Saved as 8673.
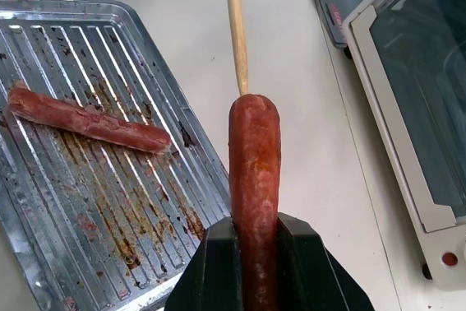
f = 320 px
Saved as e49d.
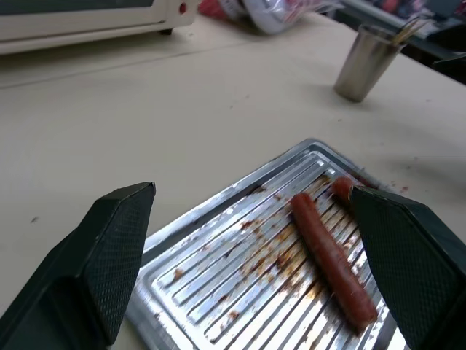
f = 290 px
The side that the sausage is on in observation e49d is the right.
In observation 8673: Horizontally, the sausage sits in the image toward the left.
